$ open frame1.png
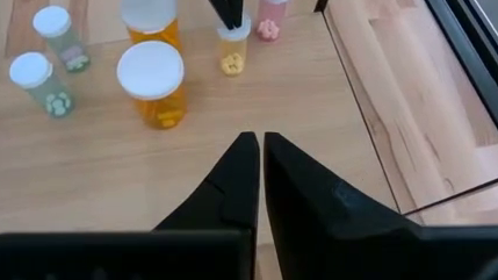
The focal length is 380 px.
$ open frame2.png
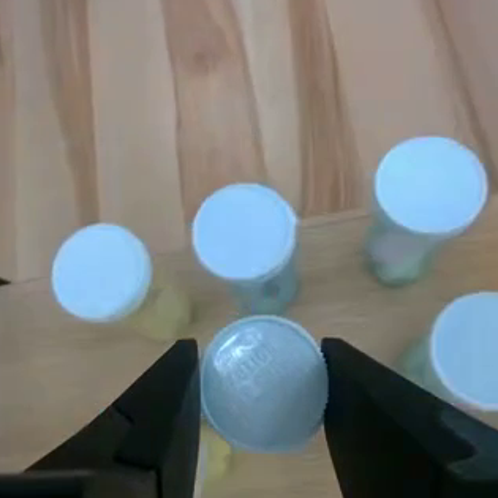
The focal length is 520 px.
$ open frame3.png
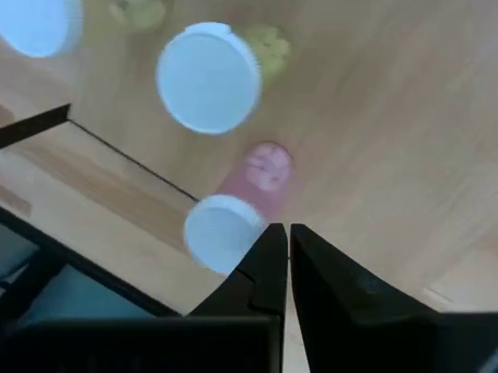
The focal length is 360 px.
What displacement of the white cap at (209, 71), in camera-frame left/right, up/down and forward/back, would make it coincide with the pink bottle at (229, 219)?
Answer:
Right 0.004 m, down 0.038 m, forward 0.017 m
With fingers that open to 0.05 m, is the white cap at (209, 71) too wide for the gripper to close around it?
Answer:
No
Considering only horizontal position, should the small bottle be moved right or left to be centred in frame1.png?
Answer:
Right
